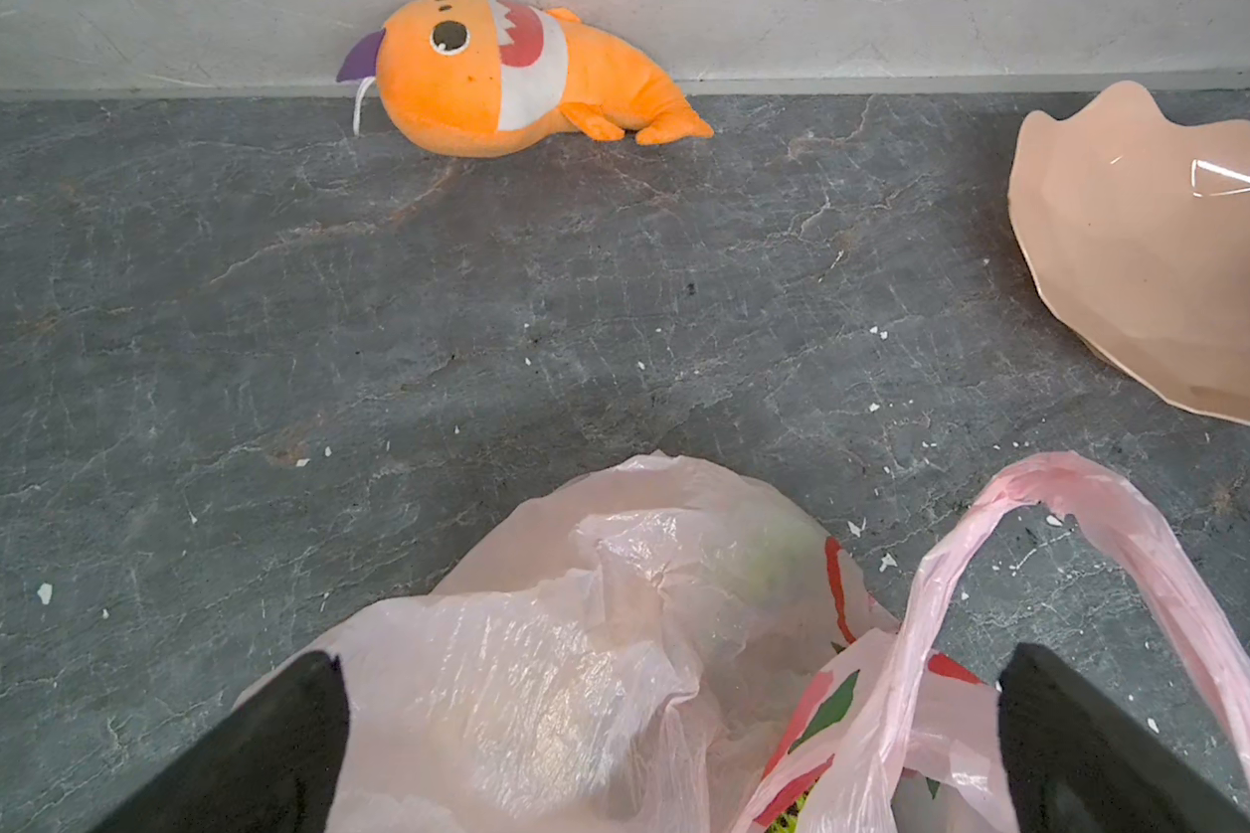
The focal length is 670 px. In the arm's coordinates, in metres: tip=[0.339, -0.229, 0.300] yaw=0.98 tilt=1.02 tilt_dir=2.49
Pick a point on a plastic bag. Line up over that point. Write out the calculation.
Plastic bag: at (651, 664)
Going straight down, the gripper lands at: (628, 733)
Error right in the image ~ 0.008 m
Error up in the image ~ 0.021 m
Image right, in the arm's axes = (cos(yaw), sin(yaw)) = (cos(0.98), sin(0.98)) = (0.557, 0.830)
Image up, in the arm's axes = (-sin(yaw), cos(yaw)) = (-0.830, 0.557)
Move = error right * image right + error up * image up = 0.008 * (0.557, 0.830) + 0.021 * (-0.830, 0.557) = (-0.013, 0.018) m
Target = tip + move = (0.339, -0.229) + (-0.013, 0.018) = (0.326, -0.211) m
Distance to move = sqrt((-0.013)**2 + 0.018**2) = 0.022 m
Lined up before the move (within 0.02 m)? 0.022 >= 0.02, so no
